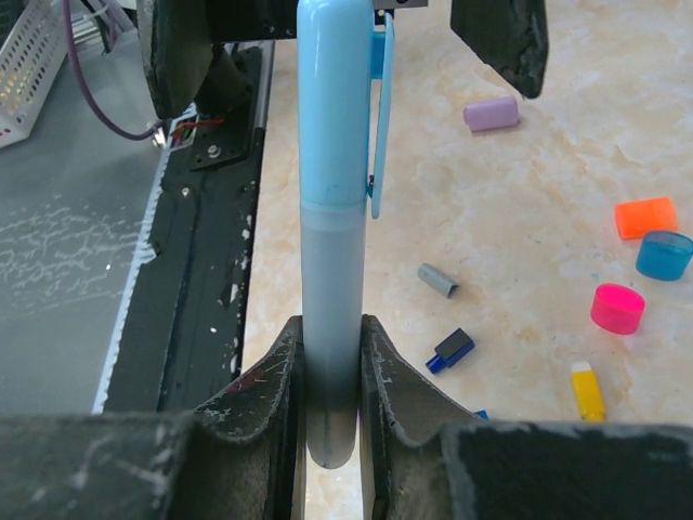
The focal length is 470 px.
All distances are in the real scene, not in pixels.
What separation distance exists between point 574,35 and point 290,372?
0.46 metres

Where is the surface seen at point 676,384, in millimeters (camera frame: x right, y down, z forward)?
(183, 69, 256)

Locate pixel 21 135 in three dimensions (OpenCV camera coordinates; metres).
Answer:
(-0.470, -0.179, 0.673)

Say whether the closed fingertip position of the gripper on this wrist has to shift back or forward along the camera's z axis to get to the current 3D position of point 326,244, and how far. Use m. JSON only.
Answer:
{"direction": "back", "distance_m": 0.049}

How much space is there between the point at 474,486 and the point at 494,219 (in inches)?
13.37

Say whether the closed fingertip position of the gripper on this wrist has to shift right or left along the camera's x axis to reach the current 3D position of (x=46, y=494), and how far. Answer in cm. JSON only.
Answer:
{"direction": "left", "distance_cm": 1.7}

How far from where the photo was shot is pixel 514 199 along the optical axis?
0.35 m

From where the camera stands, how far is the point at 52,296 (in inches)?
18.50

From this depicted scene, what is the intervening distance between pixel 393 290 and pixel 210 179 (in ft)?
0.82

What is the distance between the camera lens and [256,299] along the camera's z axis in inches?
15.32

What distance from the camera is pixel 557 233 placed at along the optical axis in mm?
329

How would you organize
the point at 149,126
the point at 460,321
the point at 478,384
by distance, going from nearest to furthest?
the point at 478,384, the point at 460,321, the point at 149,126

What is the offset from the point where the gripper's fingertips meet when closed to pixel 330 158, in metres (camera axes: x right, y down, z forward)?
(0.000, -0.041, -0.058)

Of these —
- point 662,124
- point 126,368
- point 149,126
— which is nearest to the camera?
point 662,124

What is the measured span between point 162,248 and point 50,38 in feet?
1.84

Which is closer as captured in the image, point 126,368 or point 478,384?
point 478,384

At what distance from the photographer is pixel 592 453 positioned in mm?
33

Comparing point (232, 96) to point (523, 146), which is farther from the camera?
point (232, 96)

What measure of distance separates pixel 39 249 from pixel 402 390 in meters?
0.56

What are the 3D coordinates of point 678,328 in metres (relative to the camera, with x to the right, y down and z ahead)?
(0.195, 0.040, 0.271)

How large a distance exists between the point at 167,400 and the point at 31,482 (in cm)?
36.3

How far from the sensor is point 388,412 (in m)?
0.08

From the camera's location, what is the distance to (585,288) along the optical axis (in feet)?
0.99

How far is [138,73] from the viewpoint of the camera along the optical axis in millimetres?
680

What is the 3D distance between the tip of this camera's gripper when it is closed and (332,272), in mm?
50

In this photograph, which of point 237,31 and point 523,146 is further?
point 523,146

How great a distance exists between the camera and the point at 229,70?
0.51 metres
